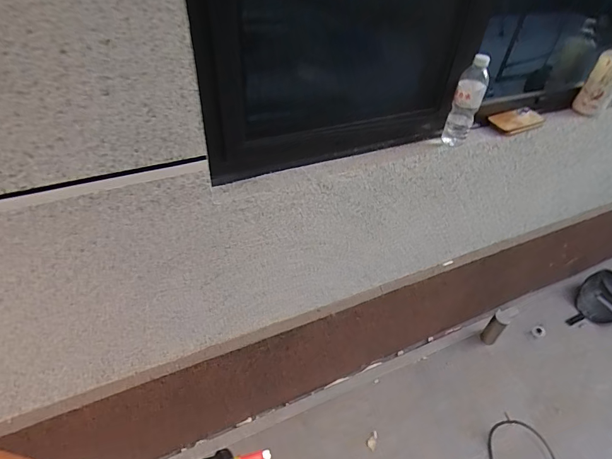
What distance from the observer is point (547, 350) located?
5.439ft

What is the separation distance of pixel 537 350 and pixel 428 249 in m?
0.86

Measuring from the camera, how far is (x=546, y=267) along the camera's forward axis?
1.76 meters

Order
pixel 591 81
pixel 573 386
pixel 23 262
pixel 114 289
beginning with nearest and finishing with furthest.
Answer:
pixel 23 262
pixel 114 289
pixel 591 81
pixel 573 386

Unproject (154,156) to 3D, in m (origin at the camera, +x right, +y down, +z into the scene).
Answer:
(-0.258, -0.125, 0.650)

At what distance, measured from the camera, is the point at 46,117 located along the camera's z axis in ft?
1.79

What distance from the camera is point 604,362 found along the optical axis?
162.4 cm

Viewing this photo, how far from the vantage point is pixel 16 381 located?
0.84 metres

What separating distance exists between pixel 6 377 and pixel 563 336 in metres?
2.00

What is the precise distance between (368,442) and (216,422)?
21.54 inches

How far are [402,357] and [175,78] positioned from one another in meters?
1.42

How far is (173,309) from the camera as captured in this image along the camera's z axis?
3.031ft

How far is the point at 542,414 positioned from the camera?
1458 millimetres

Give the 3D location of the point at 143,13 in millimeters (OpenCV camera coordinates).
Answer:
(-212, -281, 498)

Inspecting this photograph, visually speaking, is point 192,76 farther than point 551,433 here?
No

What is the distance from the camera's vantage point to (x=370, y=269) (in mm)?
1186

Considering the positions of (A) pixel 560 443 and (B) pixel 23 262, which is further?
(A) pixel 560 443

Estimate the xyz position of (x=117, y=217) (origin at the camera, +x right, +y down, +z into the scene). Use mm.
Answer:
(-344, -21, 697)

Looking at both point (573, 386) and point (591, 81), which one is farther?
point (573, 386)

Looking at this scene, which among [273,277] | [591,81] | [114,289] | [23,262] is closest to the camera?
[23,262]

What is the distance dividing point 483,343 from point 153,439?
134.9cm

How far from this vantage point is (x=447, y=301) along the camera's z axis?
1513 mm

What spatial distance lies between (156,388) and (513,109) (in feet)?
4.11
